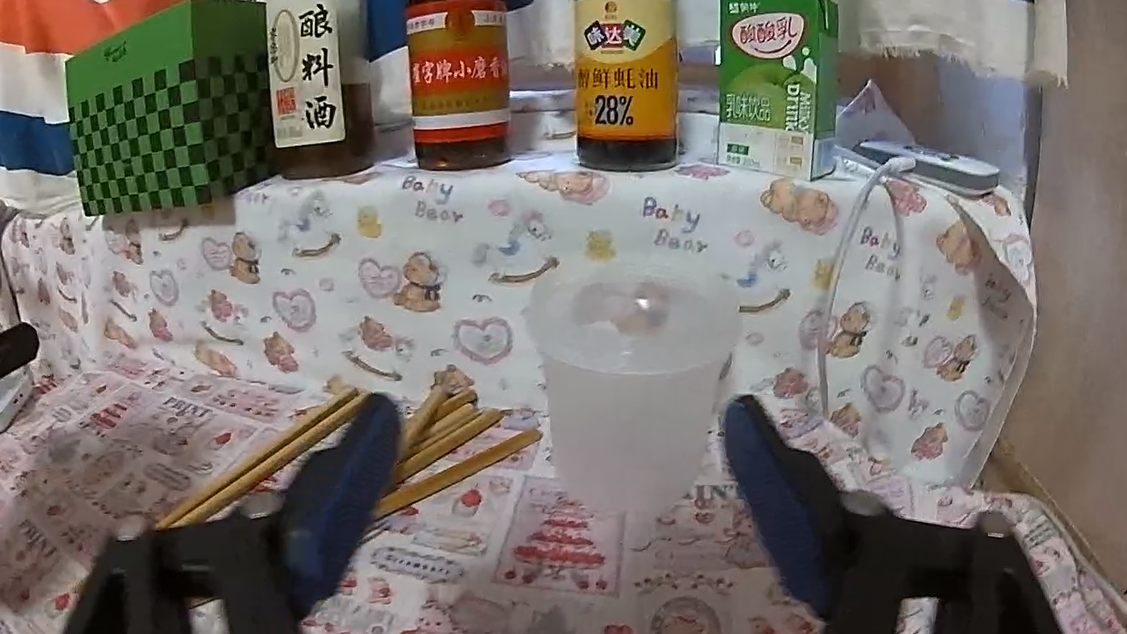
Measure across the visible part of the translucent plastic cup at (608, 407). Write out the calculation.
Physical size ≈ 13.1 cm
Edge pixels: (582, 502), (650, 261)
Size in pixels = sqrt((650 - 582)^2 + (502 - 261)^2) = 250 px
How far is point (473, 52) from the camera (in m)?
0.271
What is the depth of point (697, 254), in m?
0.264
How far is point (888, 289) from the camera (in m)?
0.259
